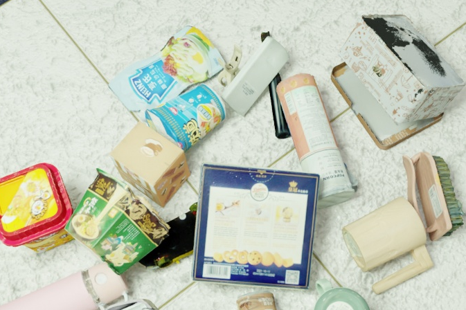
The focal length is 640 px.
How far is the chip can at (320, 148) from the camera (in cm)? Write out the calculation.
Edges: (290, 76), (337, 203)
Real size across the line of sight ≈ 22.2 cm
Size in pixels = sqrt((337 - 290)^2 + (203 - 76)^2) = 135 px
Distance = focal length * real size / size in pixels = 640 * 22.2 / 135 = 105.2 cm
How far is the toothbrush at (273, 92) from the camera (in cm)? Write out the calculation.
Edges: (267, 31), (283, 138)
Real size across the line of sight ≈ 19.0 cm
Size in pixels = sqrt((283 - 267)^2 + (138 - 31)^2) = 108 px
Distance = focal length * real size / size in pixels = 640 * 19.0 / 108 = 112.6 cm
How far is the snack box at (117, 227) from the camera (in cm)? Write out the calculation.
Edges: (86, 189), (157, 246)
Real size across the line of sight ≈ 13.7 cm
Size in pixels = sqrt((157 - 86)^2 + (246 - 189)^2) = 91 px
Distance = focal length * real size / size in pixels = 640 * 13.7 / 91 = 96.4 cm
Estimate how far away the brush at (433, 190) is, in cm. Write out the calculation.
Edges: (419, 152), (446, 235)
Real size across the line of sight ≈ 14.0 cm
Size in pixels = sqrt((446 - 419)^2 + (235 - 152)^2) = 87 px
Distance = focal length * real size / size in pixels = 640 * 14.0 / 87 = 103.0 cm
